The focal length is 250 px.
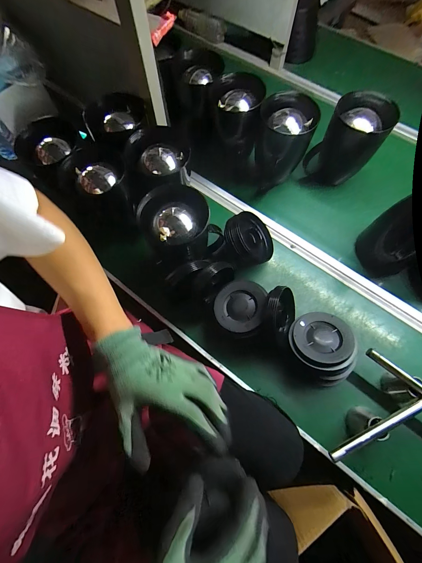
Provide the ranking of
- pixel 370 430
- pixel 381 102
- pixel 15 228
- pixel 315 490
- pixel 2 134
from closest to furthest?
1. pixel 15 228
2. pixel 370 430
3. pixel 315 490
4. pixel 381 102
5. pixel 2 134

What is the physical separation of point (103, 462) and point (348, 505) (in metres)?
0.43

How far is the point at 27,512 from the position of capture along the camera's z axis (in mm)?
216

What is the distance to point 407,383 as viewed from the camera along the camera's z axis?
18.30 inches

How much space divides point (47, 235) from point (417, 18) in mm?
2898

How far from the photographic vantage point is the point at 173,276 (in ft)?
1.62

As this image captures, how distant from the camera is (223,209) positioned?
0.67 metres

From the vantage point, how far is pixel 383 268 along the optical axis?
23.52 inches

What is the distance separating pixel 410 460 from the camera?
18.44 inches

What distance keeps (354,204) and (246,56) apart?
2.215ft

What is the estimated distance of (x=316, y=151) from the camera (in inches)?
24.19

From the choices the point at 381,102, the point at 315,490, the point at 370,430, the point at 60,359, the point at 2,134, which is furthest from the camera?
the point at 2,134

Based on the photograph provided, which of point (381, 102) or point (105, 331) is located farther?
point (381, 102)

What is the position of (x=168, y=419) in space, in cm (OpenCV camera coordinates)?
(-7.2, 23.4, 42.6)

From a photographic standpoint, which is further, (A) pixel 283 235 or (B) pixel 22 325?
(A) pixel 283 235

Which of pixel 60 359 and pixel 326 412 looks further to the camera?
pixel 326 412

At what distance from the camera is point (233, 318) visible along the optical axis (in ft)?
1.66

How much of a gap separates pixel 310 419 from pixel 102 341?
433 millimetres

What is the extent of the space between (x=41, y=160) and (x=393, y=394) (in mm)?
881

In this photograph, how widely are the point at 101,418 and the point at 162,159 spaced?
0.52m

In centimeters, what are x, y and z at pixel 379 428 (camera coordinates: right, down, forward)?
(29.1, 25.5, 43.2)

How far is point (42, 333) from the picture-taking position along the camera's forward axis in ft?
0.85

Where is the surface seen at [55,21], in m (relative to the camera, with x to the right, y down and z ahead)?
(-0.395, -0.656, 0.632)
